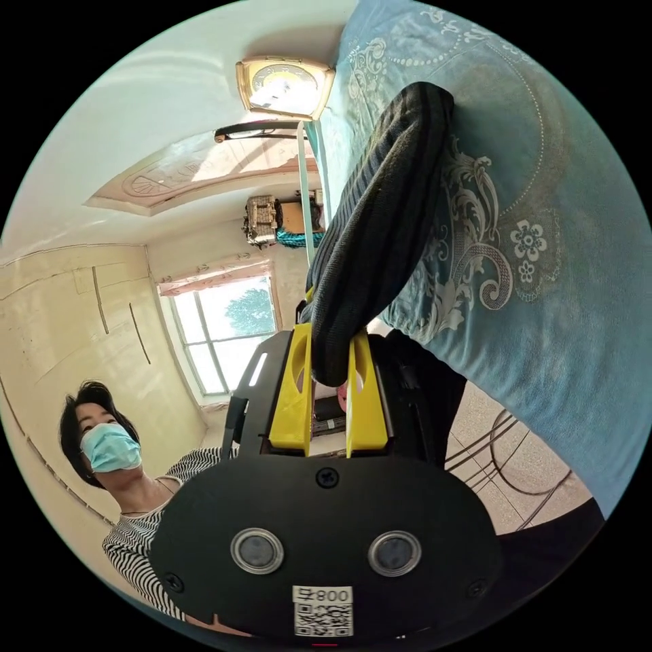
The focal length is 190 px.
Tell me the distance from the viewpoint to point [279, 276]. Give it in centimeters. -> 252.6
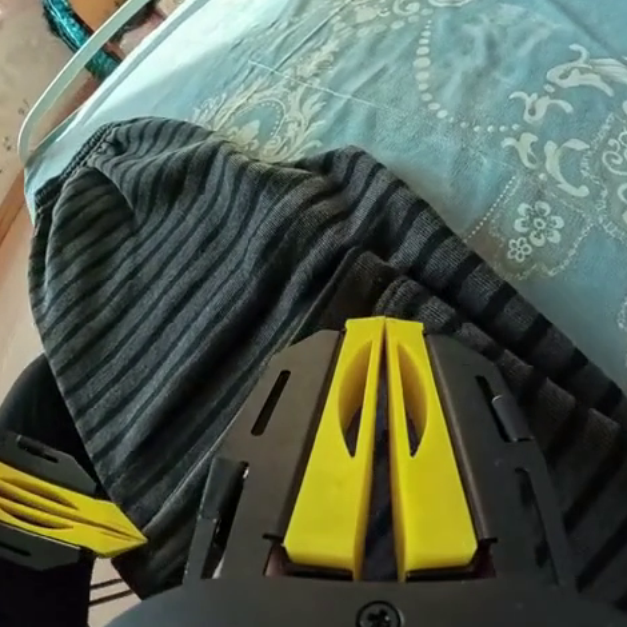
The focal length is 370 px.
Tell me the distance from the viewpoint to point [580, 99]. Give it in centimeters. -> 20.4
